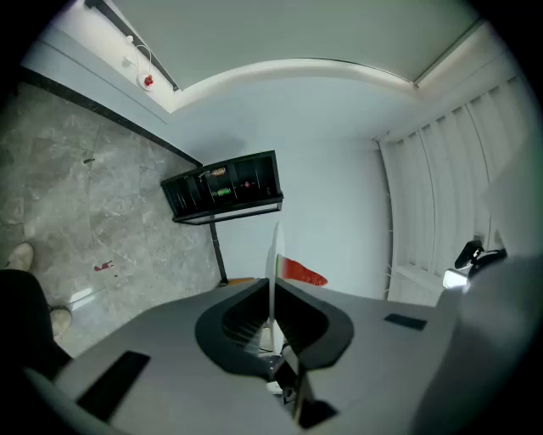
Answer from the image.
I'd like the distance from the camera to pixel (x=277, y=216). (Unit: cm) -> Depth: 159.7 cm.
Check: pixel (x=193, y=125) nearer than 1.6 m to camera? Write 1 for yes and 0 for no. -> 1
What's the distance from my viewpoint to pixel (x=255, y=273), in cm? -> 166.3 cm from the camera.
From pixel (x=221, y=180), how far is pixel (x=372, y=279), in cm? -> It comes to 239.9 cm.
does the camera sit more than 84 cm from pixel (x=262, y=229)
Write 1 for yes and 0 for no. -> 1
